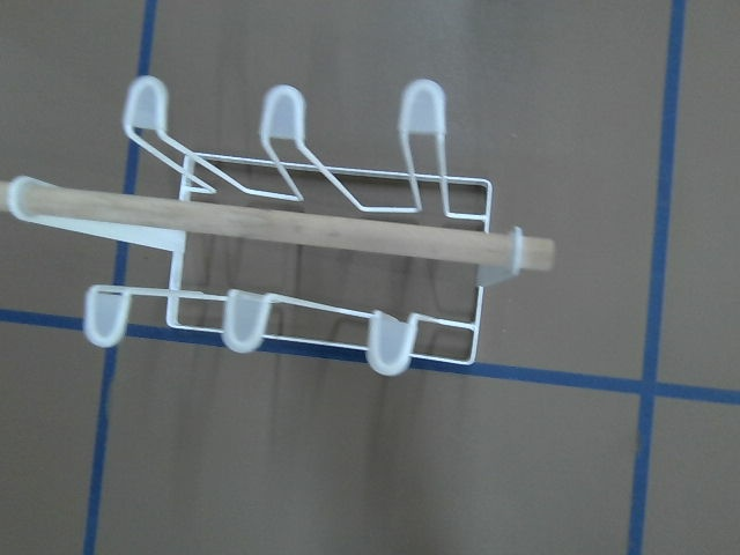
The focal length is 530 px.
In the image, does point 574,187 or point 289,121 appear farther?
point 574,187

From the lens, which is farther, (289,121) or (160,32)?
(160,32)

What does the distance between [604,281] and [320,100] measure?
247 mm

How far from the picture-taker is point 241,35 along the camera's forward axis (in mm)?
415

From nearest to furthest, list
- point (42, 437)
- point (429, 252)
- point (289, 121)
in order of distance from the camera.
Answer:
point (429, 252)
point (289, 121)
point (42, 437)

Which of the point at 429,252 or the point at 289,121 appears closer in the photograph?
the point at 429,252

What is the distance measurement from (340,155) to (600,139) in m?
0.19

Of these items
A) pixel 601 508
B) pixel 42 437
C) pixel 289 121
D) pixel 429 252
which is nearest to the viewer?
pixel 429 252

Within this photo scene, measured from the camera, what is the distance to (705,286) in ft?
1.22

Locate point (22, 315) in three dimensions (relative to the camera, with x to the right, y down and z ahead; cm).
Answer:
(-27.8, 3.1, 42.5)

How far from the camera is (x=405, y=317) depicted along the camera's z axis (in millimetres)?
389

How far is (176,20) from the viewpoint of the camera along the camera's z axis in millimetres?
420

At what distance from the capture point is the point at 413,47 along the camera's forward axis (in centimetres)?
40.0

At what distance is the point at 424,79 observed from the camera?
0.40 m

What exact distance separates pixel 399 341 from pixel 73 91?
0.36 m

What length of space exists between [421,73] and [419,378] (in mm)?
226

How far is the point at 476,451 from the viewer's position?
0.38 meters

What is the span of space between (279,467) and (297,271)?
14.7cm

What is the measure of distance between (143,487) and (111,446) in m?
0.04

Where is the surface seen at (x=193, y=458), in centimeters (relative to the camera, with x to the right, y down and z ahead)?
(-13.5, 13.9, 40.5)

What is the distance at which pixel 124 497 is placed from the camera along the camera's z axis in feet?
1.35

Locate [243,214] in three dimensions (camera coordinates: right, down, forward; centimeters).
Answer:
(-5.5, -2.6, 22.9)

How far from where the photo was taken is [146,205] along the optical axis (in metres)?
0.23
